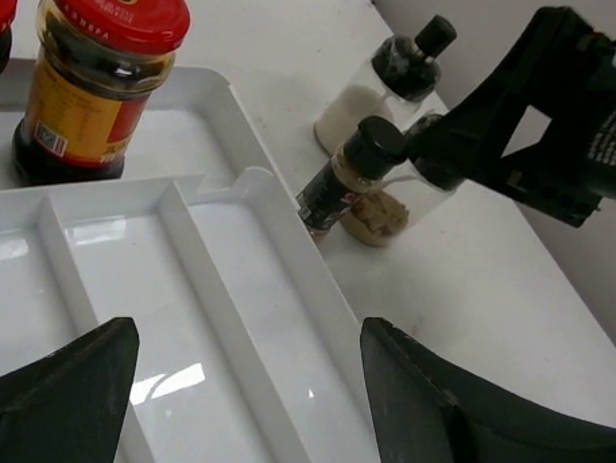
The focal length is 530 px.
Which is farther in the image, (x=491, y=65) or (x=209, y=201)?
(x=491, y=65)

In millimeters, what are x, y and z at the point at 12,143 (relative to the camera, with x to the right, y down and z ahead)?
(-178, -53, 306)

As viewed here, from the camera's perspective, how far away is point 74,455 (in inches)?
3.75

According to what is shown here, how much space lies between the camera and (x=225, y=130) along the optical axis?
0.41 m

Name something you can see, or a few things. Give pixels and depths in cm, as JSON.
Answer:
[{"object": "white tray", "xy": [274, 331], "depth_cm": 35.0}]

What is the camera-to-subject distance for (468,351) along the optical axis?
46.2cm

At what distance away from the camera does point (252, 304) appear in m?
0.35

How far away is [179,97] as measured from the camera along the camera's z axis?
0.41 meters

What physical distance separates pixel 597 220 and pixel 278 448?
0.55 meters

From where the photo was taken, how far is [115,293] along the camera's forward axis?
0.30 m

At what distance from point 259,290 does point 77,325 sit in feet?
0.42

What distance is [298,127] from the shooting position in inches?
19.83

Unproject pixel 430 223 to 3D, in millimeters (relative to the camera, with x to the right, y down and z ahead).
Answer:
(122, -7, 540)

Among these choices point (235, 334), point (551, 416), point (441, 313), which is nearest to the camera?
point (551, 416)

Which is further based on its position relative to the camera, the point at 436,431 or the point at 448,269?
the point at 448,269

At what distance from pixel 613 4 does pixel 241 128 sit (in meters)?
0.49

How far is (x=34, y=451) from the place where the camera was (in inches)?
3.08

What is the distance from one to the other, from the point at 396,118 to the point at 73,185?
28.8cm
